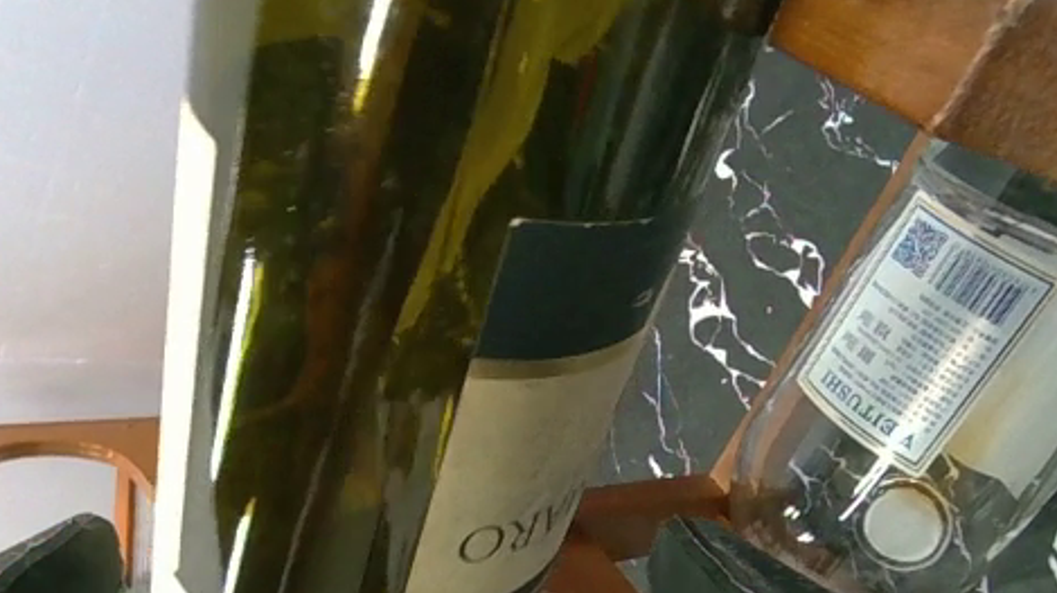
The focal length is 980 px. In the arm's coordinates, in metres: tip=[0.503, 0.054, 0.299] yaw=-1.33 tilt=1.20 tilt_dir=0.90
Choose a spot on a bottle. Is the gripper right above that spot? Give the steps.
Bottle: at (1015, 301)
Where the gripper would land: (385, 538)
Gap right in the picture ≈ -0.005 m, ignoring height (the point only appears right of the landing spot because of the viewpoint)
Gap up in the picture ≈ 0.044 m
Picture right, in the arm's axes = (cos(yaw), sin(yaw)) = (cos(-1.33), sin(-1.33)) = (0.238, -0.971)
Picture up, in the arm's axes = (-sin(yaw), cos(yaw)) = (0.971, 0.238)
Move = gap right × picture right + gap up × picture up = -0.005 × (0.238, -0.971) + 0.044 × (0.971, 0.238) = (0.042, 0.015) m
New position = tip + move = (0.503, 0.054) + (0.042, 0.015) = (0.545, 0.069) m
Length of the move = √(0.042² + 0.015²) = 0.045 m
Lined up (within 0.02 m)? 0.045 ≥ 0.02, so no
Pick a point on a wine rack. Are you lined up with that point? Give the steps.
Wine rack: at (974, 41)
Where the gripper would land: (385, 538)
Gap right in the picture ≈ 0.078 m
Gap up in the picture ≈ 0.056 m
Picture right, in the arm's axes = (cos(yaw), sin(yaw)) = (cos(-1.33), sin(-1.33)) = (0.238, -0.971)
Picture up, in the arm's axes = (-sin(yaw), cos(yaw)) = (0.971, 0.238)
Move = gap right × picture right + gap up × picture up = 0.078 × (0.238, -0.971) + 0.056 × (0.971, 0.238) = (0.073, -0.062) m
New position = tip + move = (0.503, 0.054) + (0.073, -0.062) = (0.576, -0.008) m
Length of the move = √(0.073² + (-0.062)²) = 0.096 m
Lined up (within 0.02 m)? 0.096 ≥ 0.02, so no
